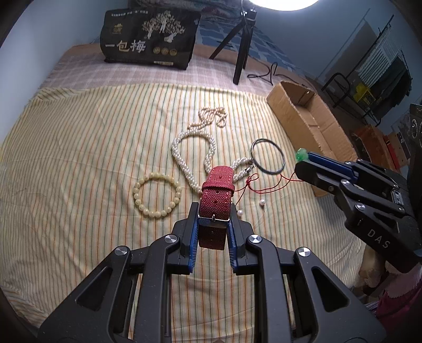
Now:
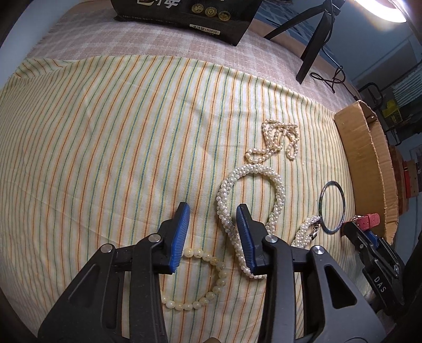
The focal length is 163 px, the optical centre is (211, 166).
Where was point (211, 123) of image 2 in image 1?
[167, 114]
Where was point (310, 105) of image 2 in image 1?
[239, 95]
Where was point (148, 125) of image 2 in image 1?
[135, 118]
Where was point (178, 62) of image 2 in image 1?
[148, 86]
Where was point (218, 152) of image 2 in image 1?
[172, 127]
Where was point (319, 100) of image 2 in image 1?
[251, 91]
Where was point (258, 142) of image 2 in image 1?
[196, 119]
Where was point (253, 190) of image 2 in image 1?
[194, 143]
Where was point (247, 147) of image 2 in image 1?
[189, 123]
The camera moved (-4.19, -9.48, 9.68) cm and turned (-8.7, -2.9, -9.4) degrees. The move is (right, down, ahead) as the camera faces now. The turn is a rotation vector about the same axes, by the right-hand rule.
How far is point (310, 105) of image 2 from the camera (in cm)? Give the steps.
Match in image 1: (239, 95)
Lens distortion: too large to triangulate
Depth by eye ≈ 19.4 cm
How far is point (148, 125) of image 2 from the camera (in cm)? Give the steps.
Match in image 1: (135, 118)
Lens distortion: too large to triangulate
Depth by eye ≈ 12.5 cm
